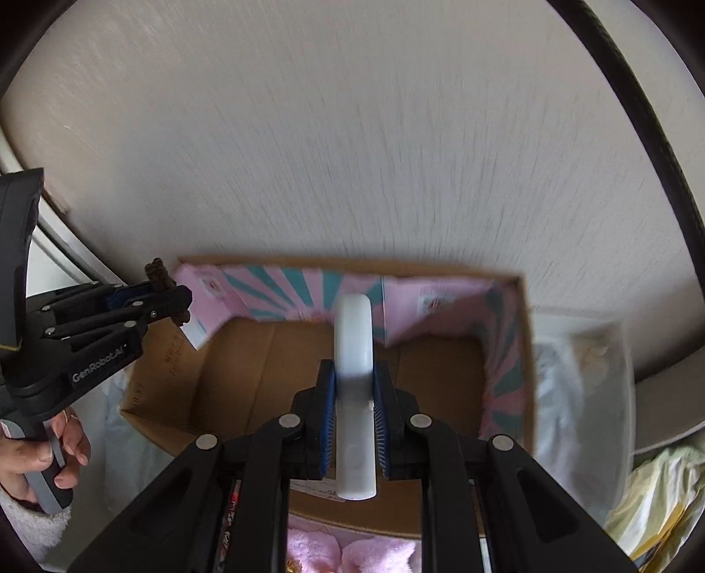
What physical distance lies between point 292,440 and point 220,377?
244 millimetres

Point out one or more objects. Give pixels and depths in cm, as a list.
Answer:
- white plastic clip (354,366): 11.4 cm
- open cardboard box (246,378): 26.4 cm

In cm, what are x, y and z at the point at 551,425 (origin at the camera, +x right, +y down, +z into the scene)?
(19.2, 12.4, 18.4)

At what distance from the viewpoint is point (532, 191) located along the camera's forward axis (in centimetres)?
12.1

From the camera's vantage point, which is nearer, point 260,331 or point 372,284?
point 372,284

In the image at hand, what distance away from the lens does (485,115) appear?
96mm

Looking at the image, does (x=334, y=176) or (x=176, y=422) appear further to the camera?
(x=176, y=422)

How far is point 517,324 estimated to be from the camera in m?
0.155

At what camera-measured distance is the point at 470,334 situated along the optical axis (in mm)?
231

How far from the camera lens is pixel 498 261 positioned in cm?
17.0

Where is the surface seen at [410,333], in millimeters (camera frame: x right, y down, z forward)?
(53, 33, 235)

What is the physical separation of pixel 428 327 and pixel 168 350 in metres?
0.261

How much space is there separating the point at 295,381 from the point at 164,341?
5.76 inches

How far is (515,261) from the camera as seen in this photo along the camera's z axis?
16.7 centimetres

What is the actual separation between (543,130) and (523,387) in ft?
0.476

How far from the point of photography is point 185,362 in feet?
0.832

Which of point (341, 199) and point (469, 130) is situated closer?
point (469, 130)

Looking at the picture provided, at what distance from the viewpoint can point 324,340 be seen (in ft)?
0.881
